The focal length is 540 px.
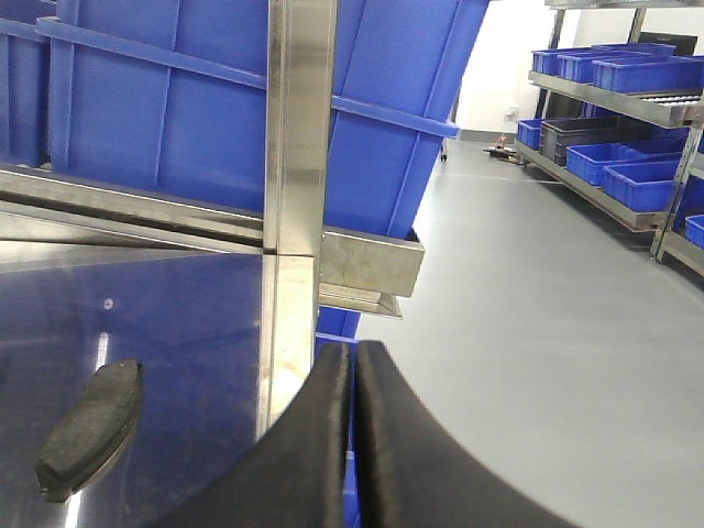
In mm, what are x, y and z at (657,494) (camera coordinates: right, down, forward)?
(850, 694, 1495)

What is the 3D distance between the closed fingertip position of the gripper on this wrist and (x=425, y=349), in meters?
2.000

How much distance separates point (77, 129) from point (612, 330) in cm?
224.0

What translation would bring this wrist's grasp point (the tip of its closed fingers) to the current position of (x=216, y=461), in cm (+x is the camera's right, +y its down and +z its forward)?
(-8.2, 10.2, 20.8)

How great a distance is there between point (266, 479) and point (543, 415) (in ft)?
6.180

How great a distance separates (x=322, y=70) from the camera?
1.781 ft

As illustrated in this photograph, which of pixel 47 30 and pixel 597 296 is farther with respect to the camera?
pixel 597 296

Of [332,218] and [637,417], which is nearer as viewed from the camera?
[332,218]

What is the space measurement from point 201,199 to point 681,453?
66.56 inches

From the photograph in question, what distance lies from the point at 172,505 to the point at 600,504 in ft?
4.884

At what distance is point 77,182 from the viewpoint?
62.4 cm

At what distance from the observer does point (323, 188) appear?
1.948 ft

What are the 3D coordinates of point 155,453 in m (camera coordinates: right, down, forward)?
(-0.118, 0.127, 0.327)

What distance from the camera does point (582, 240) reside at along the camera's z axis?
3.214 meters

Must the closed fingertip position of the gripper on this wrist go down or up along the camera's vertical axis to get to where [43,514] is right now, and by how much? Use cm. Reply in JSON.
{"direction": "down", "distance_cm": 11.0}

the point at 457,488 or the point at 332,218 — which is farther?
the point at 332,218

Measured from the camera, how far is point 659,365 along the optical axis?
2.076 m

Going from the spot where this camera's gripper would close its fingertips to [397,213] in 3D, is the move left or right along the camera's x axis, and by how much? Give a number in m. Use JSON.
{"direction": "right", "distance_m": 0.064}

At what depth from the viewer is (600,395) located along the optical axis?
188.4 cm

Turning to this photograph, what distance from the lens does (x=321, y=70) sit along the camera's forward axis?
0.543 metres

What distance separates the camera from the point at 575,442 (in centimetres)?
165.4

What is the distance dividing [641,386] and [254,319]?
190.6cm

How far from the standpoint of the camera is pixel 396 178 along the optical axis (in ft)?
2.330

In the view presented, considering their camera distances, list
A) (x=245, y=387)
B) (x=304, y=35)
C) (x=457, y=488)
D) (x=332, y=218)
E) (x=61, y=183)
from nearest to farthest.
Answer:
(x=457, y=488) → (x=245, y=387) → (x=304, y=35) → (x=61, y=183) → (x=332, y=218)

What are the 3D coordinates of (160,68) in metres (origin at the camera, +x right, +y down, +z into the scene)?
(-0.216, -0.200, 0.613)

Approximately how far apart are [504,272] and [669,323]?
0.747 metres

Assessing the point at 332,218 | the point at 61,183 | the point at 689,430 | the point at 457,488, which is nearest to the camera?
the point at 457,488
